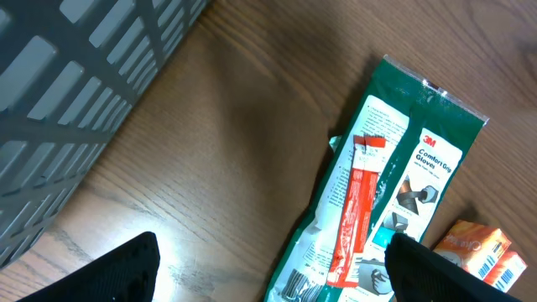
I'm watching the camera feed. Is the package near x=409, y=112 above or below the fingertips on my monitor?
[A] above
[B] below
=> [A] above
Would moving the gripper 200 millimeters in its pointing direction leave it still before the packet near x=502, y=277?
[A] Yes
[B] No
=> [B] No
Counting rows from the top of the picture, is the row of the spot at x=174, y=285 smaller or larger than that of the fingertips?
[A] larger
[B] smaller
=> [A] larger
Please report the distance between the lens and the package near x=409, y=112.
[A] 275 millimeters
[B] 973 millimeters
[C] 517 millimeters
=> [A] 275 millimeters
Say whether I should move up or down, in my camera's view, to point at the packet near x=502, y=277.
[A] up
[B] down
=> [B] down
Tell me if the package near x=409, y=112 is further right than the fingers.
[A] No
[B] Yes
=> [B] Yes
